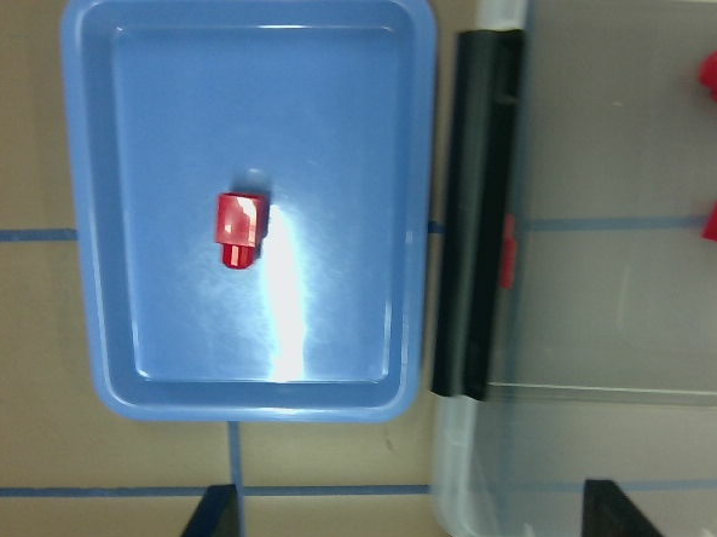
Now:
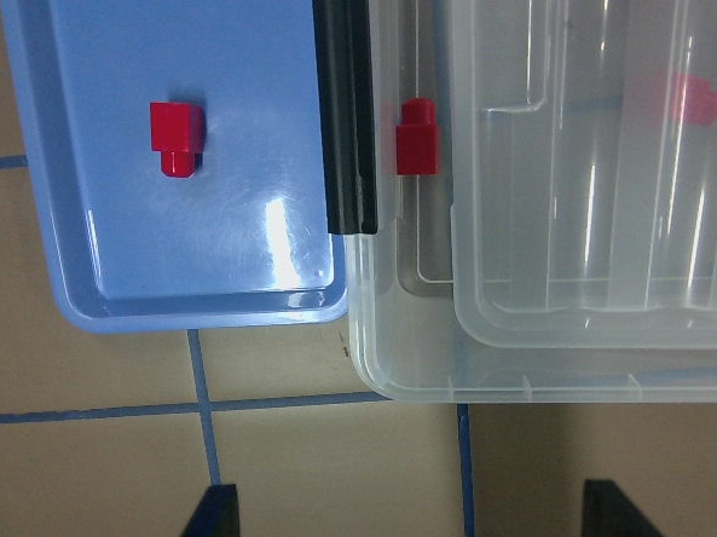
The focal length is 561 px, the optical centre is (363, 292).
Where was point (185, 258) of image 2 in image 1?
[233, 344]
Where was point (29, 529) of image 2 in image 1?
out of view
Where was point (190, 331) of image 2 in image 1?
[230, 422]
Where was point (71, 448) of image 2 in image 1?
[93, 525]
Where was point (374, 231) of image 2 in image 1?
[481, 398]
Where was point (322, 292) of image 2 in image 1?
[373, 388]
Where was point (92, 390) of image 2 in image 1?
[121, 468]
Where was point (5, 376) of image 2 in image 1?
[28, 449]
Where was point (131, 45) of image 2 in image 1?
[196, 128]
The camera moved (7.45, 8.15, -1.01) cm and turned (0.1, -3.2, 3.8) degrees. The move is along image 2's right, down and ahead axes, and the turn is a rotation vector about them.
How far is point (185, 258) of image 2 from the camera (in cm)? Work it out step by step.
Match in image 1: (233, 344)
Lens distortion: small
Without the rotation = (233, 344) rotated by (-0.1, 3.2, -3.8) degrees = (269, 352)
Disparity in y = 352 − 258 = 94 px
Pixels from centre = 352 − 292 = 60 px
Depth = (focal length × move down − pixels from centre × move ahead) ÷ disparity = (561 × 8.15 − 60 × (-1.01)) ÷ 94 = (4572.15 − (-60.6)) ÷ 94 = 4632.75 ÷ 94 = 49.3 cm
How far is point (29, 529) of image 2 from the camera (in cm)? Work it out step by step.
Match in image 1: out of view, so can't triangulate
Depth by eye ≈ 56.0 cm
